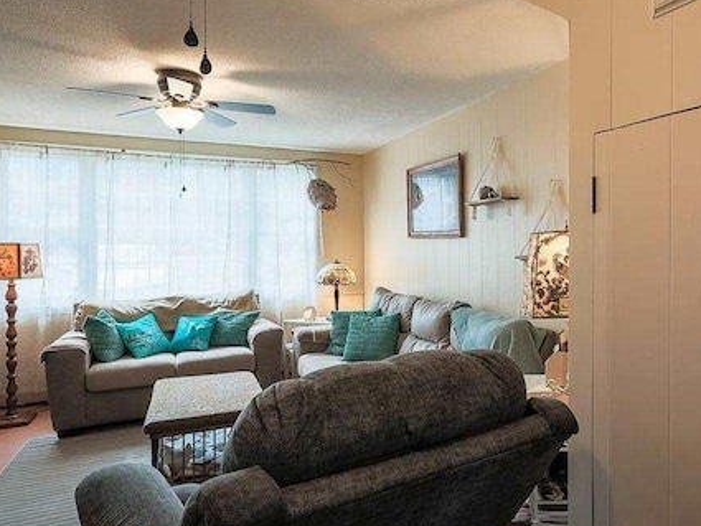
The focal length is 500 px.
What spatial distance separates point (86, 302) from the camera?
14.7 feet

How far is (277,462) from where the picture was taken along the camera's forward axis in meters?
0.84

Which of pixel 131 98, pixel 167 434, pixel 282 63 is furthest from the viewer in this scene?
pixel 131 98

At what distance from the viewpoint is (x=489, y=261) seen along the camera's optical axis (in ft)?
11.8

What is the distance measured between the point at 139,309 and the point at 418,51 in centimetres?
326

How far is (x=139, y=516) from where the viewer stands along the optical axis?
122 cm

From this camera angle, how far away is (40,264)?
13.7 feet

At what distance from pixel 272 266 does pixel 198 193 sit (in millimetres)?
1040

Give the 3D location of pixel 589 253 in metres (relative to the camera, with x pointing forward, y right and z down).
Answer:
(1.51, 0.74, -0.03)

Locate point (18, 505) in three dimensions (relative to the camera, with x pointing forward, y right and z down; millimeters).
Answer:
(2712, -1763, 1294)

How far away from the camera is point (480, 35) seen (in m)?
2.54

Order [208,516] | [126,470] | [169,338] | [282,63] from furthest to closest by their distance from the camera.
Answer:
[169,338]
[282,63]
[126,470]
[208,516]

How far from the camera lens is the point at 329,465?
34.1 inches

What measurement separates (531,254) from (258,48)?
1.84 metres

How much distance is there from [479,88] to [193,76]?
1.86 meters

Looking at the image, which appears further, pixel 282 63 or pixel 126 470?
pixel 282 63

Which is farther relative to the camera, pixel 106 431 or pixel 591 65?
pixel 106 431

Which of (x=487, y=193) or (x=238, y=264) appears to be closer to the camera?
(x=487, y=193)

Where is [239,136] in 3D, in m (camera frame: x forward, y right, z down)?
(4.80, -1.05, -1.22)

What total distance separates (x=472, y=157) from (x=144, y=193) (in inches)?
122

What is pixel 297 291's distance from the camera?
539cm

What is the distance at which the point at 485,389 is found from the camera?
103cm

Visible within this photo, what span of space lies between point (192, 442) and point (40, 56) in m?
2.31
